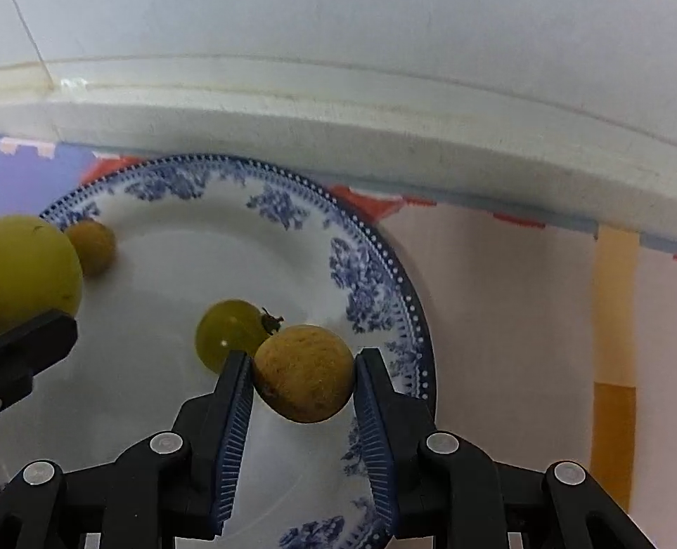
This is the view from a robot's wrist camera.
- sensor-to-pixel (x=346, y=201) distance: 19.0 centimeters
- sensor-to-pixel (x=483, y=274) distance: 17.9 centimeters
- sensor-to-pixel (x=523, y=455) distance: 14.6 centimeters
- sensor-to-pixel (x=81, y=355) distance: 16.3 centimeters
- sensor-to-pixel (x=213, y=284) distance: 18.0 centimeters
